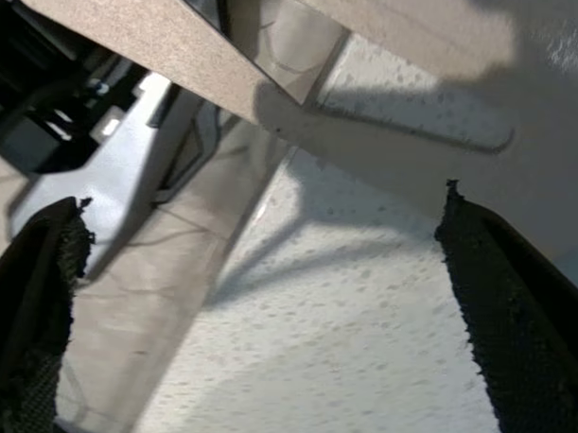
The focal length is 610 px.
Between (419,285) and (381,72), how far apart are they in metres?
0.095

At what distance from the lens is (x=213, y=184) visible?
1.100 metres

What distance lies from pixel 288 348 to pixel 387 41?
0.148 metres

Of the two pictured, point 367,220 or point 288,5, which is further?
point 367,220

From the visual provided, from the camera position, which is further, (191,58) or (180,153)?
(180,153)

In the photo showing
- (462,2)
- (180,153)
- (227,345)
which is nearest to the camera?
(462,2)

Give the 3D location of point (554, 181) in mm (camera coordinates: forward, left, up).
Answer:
(249, -100, 13)

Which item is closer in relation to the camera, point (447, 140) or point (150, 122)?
point (447, 140)

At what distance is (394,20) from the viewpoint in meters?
0.225

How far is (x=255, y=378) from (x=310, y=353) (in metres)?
0.032

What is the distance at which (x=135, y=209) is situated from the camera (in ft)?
2.997

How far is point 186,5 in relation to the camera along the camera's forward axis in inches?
8.92

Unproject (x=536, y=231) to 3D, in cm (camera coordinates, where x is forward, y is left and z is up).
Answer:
(25.8, -9.8, -0.6)

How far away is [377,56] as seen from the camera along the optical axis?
23.3cm

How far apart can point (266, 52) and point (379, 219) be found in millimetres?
83

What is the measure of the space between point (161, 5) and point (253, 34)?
36 mm

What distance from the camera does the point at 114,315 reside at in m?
1.228

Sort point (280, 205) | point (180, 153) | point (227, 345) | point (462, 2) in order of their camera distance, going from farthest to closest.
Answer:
point (180, 153) → point (227, 345) → point (280, 205) → point (462, 2)

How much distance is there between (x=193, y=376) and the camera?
12.05 inches

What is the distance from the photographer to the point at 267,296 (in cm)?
28.3

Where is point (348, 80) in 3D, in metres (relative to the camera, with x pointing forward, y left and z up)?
(0.239, -0.022, 0.052)

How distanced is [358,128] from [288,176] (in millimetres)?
35

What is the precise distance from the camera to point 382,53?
233 mm
